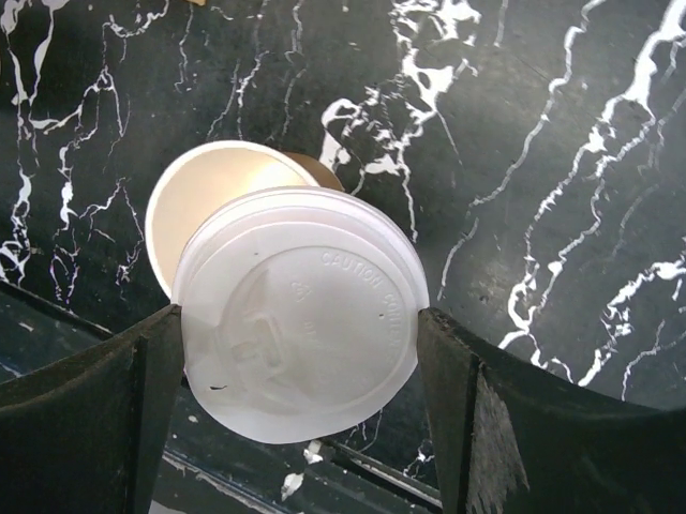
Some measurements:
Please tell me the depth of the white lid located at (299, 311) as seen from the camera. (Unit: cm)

I'd say 14.2 centimeters.

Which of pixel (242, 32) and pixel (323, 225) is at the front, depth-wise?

Pixel (323, 225) sits closer.

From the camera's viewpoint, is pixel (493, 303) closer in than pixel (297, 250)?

no

